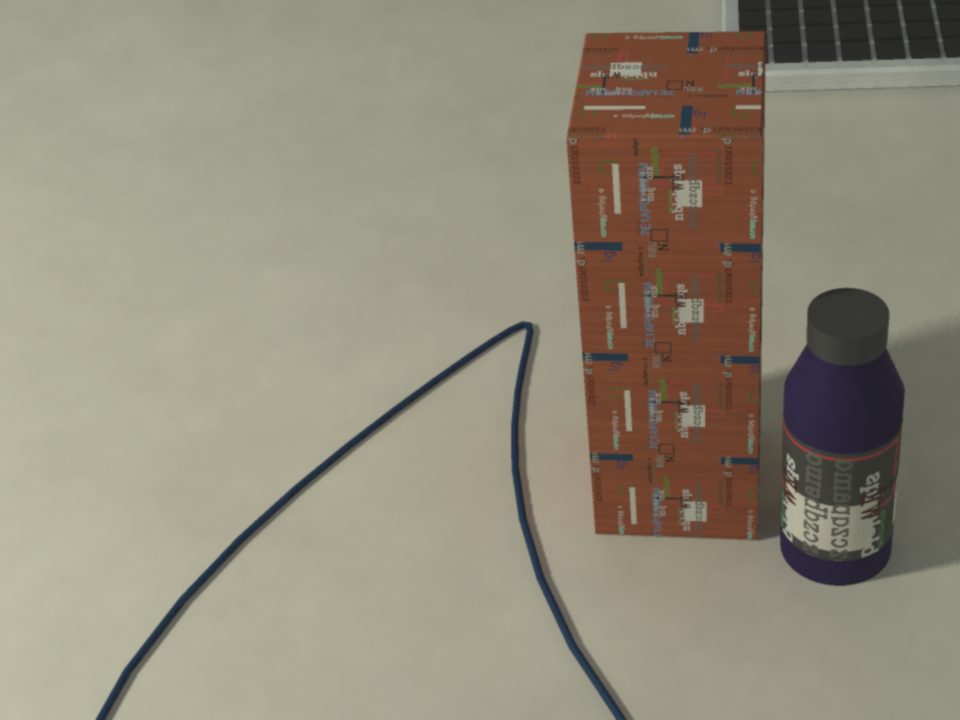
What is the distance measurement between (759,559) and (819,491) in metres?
0.058

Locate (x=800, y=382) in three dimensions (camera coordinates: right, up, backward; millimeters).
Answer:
(122, -9, -666)

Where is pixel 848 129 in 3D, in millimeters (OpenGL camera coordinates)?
(202, 126, -963)

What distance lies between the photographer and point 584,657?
0.696 meters

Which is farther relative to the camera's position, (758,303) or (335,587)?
(335,587)

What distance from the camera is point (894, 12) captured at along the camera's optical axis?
101.9 centimetres

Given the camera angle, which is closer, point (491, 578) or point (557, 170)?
point (491, 578)

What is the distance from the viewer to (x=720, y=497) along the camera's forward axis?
725 mm

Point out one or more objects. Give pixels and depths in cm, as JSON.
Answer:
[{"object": "bottle", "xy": [841, 442], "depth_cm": 66.4}]

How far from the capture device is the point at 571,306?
0.869m

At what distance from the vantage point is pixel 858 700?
2.203 feet

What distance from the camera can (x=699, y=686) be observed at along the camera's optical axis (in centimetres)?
68.4

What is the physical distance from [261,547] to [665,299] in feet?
0.723

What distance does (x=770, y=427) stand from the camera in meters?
0.790

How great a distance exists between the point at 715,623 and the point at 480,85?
43.2 cm

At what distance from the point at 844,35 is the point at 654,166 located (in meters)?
0.427

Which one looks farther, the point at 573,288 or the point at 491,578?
the point at 573,288

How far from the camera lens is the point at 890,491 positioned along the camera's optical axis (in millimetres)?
692
